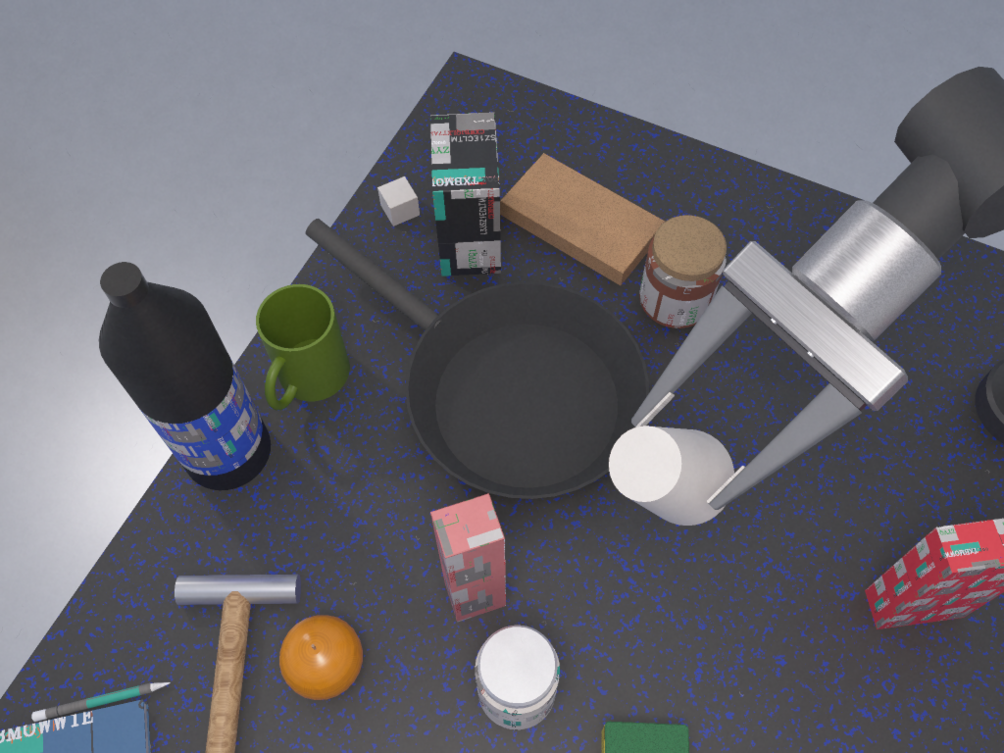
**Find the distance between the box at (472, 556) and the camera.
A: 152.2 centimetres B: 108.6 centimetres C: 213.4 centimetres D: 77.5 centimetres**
D

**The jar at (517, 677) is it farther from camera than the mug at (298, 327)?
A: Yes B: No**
B

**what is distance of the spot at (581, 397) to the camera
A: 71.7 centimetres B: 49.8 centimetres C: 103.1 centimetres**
C

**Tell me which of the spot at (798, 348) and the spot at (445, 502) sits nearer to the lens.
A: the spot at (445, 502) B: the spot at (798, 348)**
B

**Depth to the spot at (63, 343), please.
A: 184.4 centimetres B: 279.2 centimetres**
A

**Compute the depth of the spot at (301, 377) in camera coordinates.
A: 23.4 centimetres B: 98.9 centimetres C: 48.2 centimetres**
B

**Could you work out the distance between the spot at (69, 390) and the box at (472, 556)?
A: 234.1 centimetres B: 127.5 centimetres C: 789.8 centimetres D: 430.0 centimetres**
B

